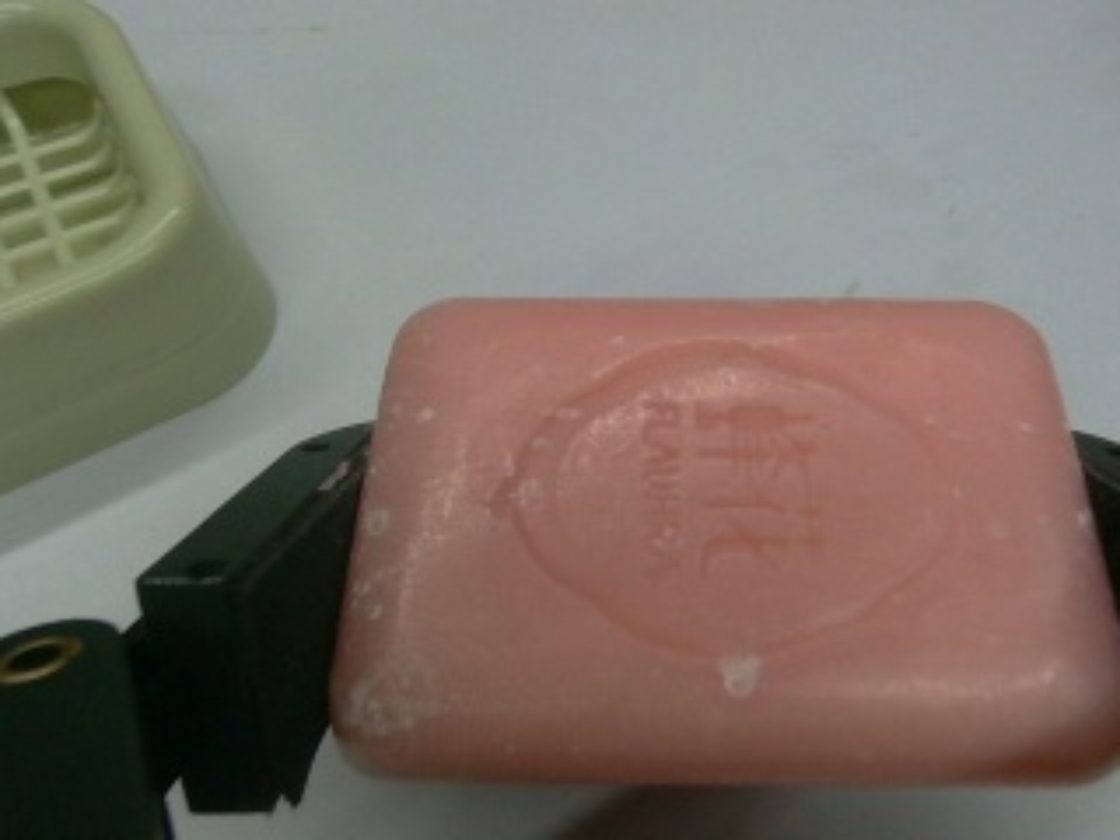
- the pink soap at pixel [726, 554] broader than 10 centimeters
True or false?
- false
